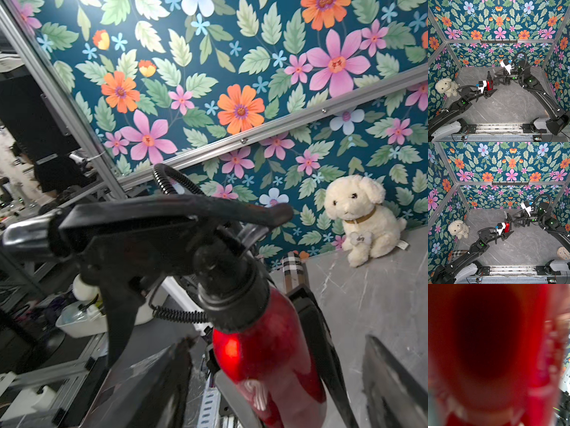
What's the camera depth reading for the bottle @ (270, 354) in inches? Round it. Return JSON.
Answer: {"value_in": 5}
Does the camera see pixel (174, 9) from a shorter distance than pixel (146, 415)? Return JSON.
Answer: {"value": false}
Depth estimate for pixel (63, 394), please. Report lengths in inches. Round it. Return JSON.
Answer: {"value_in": 31}
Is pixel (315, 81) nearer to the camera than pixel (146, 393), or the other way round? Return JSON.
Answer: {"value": "pixel (146, 393)"}
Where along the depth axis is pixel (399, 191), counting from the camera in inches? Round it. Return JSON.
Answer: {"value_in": 25}
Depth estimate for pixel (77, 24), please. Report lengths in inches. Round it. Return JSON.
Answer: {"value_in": 24}
